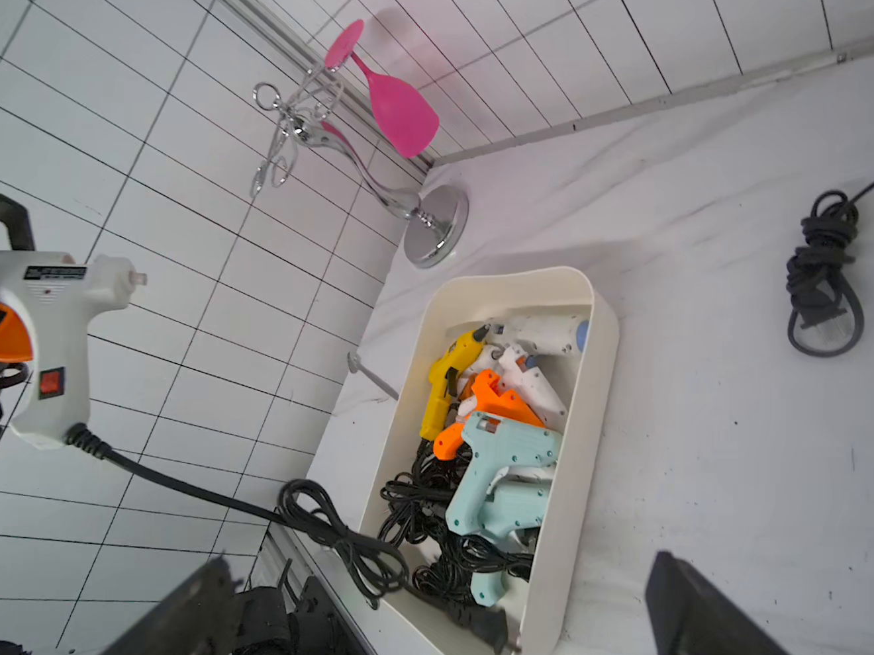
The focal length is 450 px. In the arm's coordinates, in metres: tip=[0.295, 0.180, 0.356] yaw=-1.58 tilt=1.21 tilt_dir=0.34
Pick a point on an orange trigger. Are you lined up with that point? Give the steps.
Orange trigger: pixel (3, 339)
Spot straight below the gripper: (790, 643)
Offset right in the picture ≈ -0.257 m
Offset up in the picture ≈ 0.126 m
Picture right, in the arm's axes = (cos(yaw), sin(yaw)) = (cos(-1.58), sin(-1.58)) = (-0.009, -1.000)
Picture up, in the arm's axes = (-sin(yaw), cos(yaw)) = (1.000, -0.009)
Move = offset right × picture right + offset up × picture up = -0.257 × (-0.009, -1.000) + 0.126 × (1.000, -0.009) = (0.128, 0.256) m
Target = tip + move = (0.295, 0.180) + (0.128, 0.256) = (0.423, 0.436) m
Length of the move = √(0.128² + 0.256²) = 0.286 m
Lined up (within 0.02 m)? 0.286 ≥ 0.02, so no
